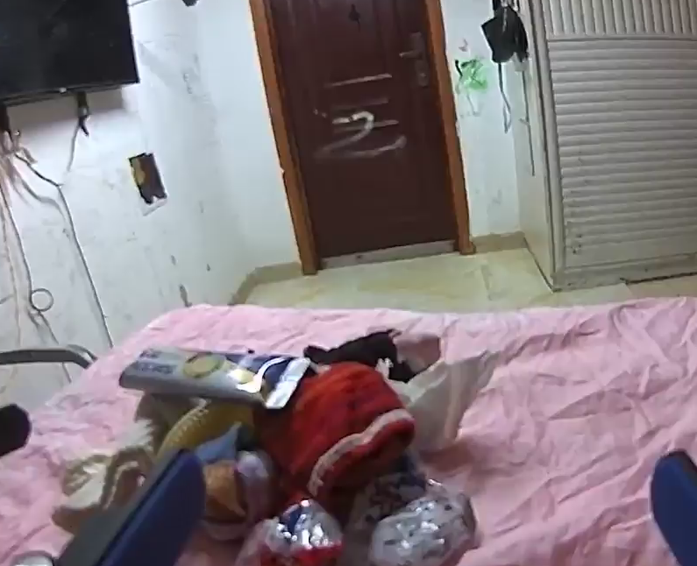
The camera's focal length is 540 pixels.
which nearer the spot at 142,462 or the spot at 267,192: The spot at 142,462
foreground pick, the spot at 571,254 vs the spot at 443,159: The spot at 571,254
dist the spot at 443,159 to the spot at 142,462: 8.3 feet
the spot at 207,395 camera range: 1.0 feet
